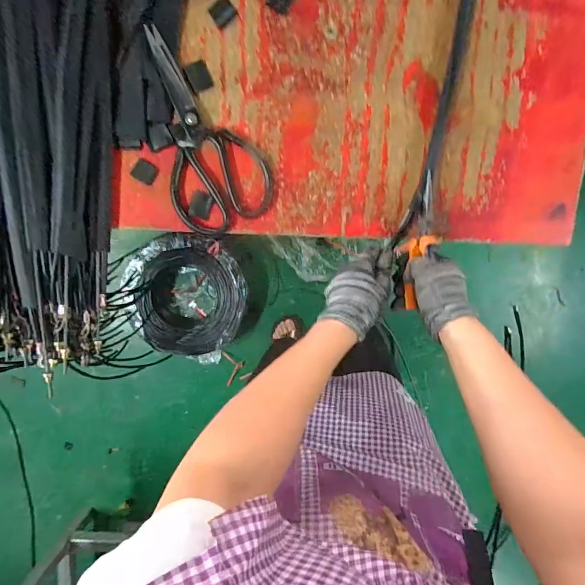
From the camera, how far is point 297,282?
1.211 m

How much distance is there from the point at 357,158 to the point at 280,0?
194 mm

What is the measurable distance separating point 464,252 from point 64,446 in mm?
1586

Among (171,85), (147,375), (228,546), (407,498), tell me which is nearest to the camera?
(228,546)

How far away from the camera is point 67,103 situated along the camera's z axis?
15.68 inches

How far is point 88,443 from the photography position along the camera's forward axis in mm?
1353

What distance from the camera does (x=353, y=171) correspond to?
1.446 feet

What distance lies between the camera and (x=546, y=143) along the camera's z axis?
43.8 cm

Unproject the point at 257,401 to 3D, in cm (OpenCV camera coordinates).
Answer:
(-3.1, 9.8, 33.0)

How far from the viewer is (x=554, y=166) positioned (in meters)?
0.446

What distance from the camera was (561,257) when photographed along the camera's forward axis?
117.8 cm

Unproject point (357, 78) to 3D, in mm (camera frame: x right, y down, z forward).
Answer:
(76, -248, 425)

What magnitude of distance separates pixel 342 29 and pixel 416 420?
570 millimetres

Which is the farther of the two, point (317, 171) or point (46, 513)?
point (46, 513)

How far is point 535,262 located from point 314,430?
1.025m

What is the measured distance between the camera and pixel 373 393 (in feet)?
2.141

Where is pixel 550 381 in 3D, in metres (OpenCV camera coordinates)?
(0.874, 0.301, 1.233)

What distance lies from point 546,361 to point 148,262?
1.344 m

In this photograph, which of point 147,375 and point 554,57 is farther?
point 147,375

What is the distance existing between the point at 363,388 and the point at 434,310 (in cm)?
32.3

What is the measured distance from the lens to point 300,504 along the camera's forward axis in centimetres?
39.7

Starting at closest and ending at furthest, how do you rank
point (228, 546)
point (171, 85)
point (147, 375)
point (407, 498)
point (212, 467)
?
point (228, 546) < point (212, 467) < point (171, 85) < point (407, 498) < point (147, 375)

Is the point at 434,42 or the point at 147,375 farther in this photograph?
the point at 147,375
